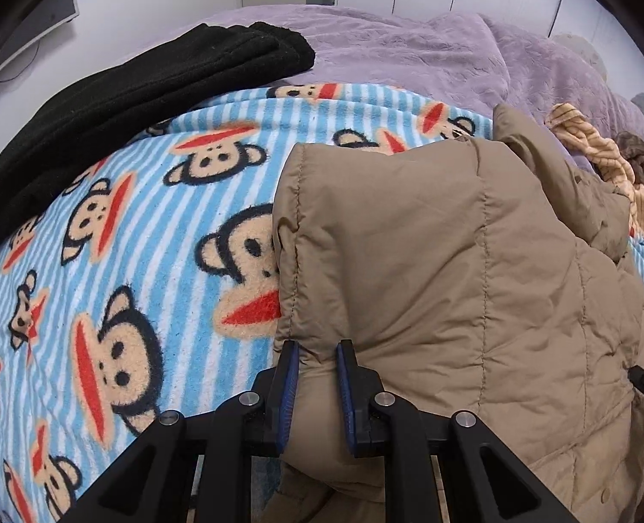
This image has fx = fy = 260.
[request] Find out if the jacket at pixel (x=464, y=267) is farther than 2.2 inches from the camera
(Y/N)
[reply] Y.
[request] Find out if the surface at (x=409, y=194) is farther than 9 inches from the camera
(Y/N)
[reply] N.
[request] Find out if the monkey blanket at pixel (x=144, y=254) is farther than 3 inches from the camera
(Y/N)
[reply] Y.
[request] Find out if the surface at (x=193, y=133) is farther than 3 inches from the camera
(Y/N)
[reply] Y.
